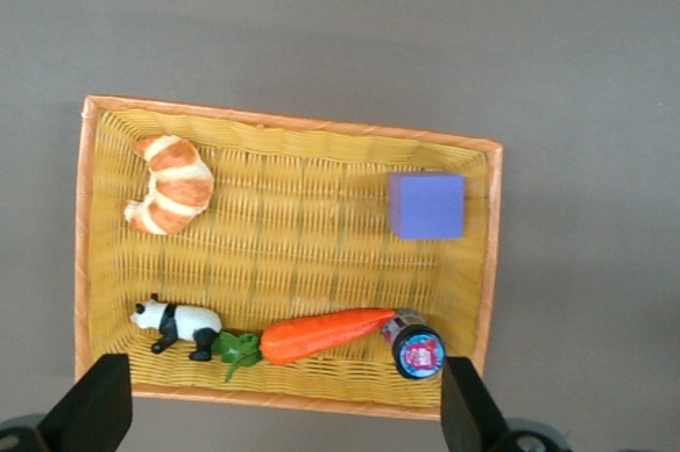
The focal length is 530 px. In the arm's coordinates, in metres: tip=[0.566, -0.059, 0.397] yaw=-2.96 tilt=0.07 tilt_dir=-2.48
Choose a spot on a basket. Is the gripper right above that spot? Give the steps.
Basket: at (292, 240)
Going straight down, the gripper lands at: (287, 226)
Error right in the image ≈ 0.005 m
Error up in the image ≈ -0.014 m
Image right, in the arm's axes = (cos(yaw), sin(yaw)) = (cos(-2.96), sin(-2.96)) = (-0.984, -0.181)
Image up, in the arm's axes = (-sin(yaw), cos(yaw)) = (0.181, -0.984)
Move = error right · image right + error up · image up = 0.005 · (-0.984, -0.181) + (-0.014) · (0.181, -0.984) = (-0.007, 0.013) m
Target = tip + move = (0.566, -0.059) + (-0.007, 0.013) = (0.559, -0.046) m
Distance to move = √((-0.007)² + 0.013²) = 0.015 m
Lined up (within 0.02 m)? 0.015 < 0.02, so yes
